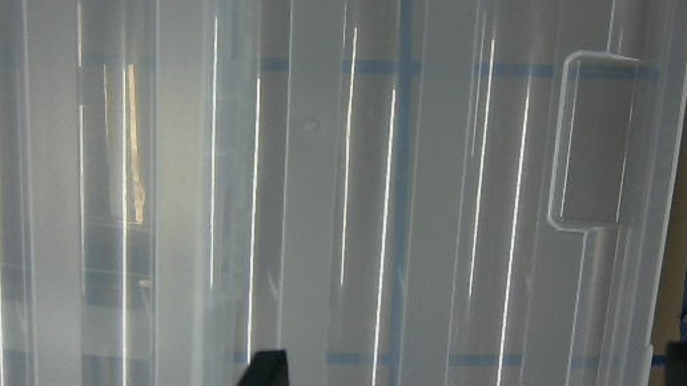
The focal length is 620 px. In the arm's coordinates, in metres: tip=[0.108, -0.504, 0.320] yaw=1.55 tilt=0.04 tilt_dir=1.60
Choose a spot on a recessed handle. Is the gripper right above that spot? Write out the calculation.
Recessed handle: pixel (590, 145)
Where the gripper would land: (429, 166)
Offset right in the picture ≈ 0.126 m
Offset up in the picture ≈ 0.013 m
Picture right, in the arm's axes = (cos(yaw), sin(yaw)) = (cos(1.55), sin(1.55)) = (0.021, 1.000)
Picture up, in the arm's axes = (-sin(yaw), cos(yaw)) = (-1.000, 0.021)
Move = offset right · picture right + offset up · picture up = 0.126 · (0.021, 1.000) + 0.013 · (-1.000, 0.021) = (-0.010, 0.126) m
New position = tip + move = (0.108, -0.504) + (-0.010, 0.126) = (0.098, -0.378) m
Distance to move = √((-0.010)² + 0.126²) = 0.126 m
Lined up (within 0.02 m)? 0.126 ≥ 0.02, so no
